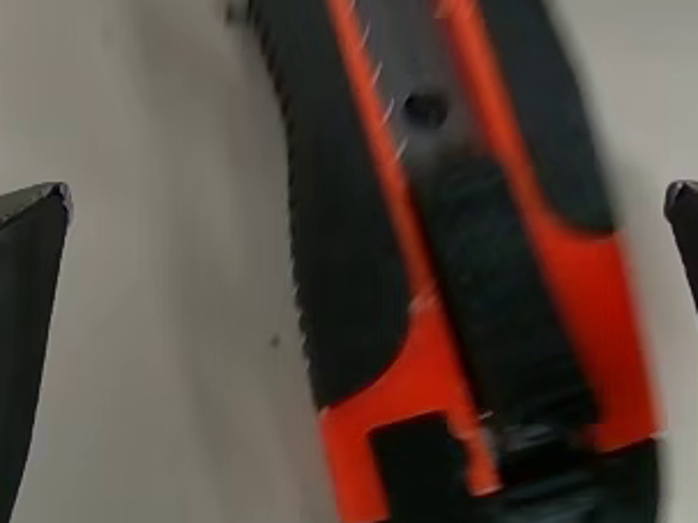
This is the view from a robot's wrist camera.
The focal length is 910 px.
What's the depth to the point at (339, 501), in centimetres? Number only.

10.4

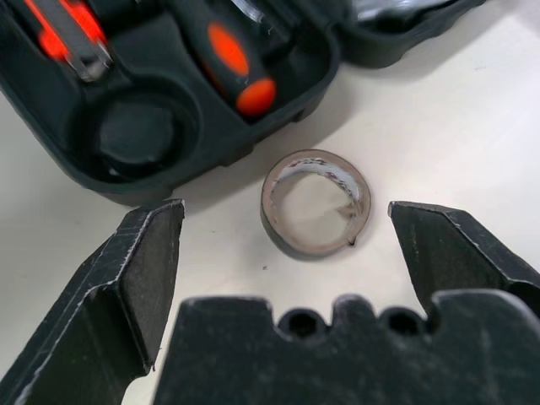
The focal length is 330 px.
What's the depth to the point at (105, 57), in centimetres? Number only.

16.1

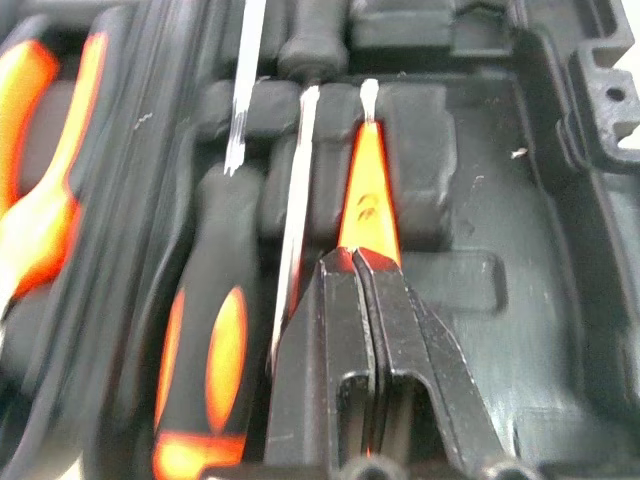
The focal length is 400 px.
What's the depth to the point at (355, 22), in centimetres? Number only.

13.8

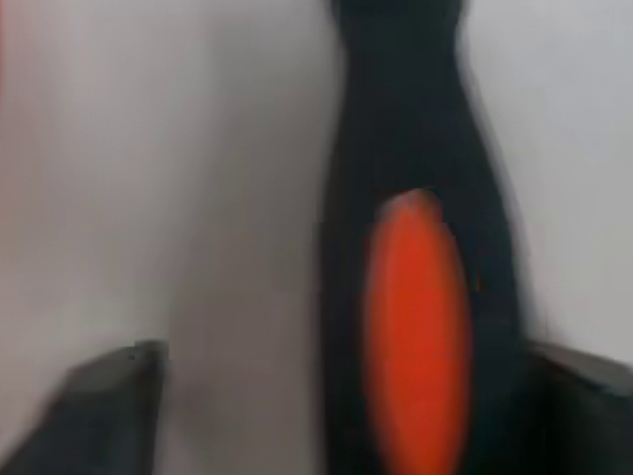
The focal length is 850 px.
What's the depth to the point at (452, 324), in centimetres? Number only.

8.6

